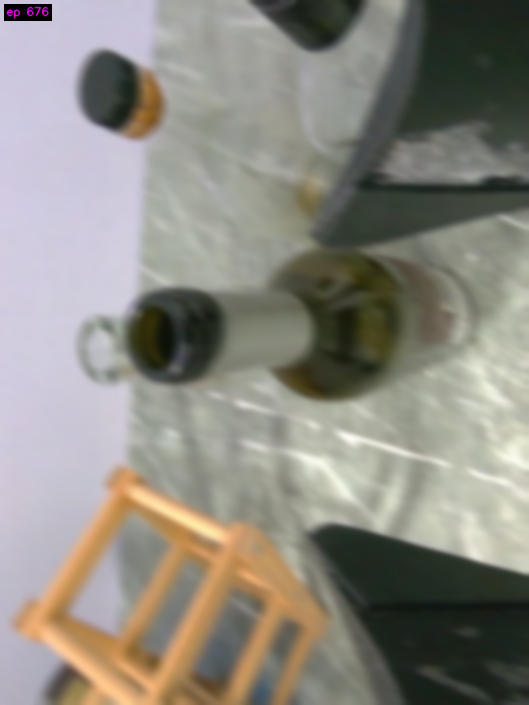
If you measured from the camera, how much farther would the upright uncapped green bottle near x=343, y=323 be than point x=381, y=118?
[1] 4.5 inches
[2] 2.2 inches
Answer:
1
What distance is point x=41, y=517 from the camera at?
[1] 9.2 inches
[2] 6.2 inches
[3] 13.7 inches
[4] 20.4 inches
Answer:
4
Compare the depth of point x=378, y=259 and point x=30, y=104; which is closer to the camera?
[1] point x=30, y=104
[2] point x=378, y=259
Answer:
2
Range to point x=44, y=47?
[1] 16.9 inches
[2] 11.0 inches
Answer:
1
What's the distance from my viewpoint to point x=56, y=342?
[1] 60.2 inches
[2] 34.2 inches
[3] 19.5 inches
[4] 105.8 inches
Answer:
3
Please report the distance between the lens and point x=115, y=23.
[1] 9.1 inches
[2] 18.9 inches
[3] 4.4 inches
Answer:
2
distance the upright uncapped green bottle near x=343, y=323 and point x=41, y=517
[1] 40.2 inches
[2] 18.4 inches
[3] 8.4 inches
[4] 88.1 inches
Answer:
2
